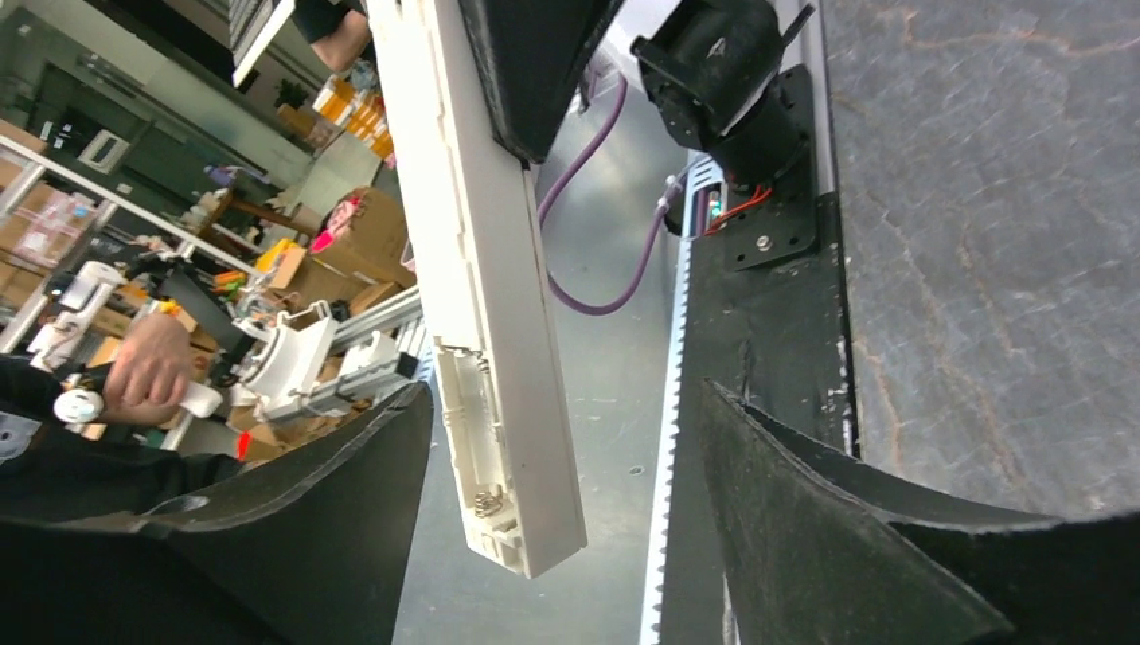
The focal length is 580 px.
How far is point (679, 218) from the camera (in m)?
0.512
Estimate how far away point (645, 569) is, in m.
0.366
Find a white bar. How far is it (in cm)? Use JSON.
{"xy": [464, 182], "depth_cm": 13.0}
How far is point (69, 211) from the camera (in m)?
3.290
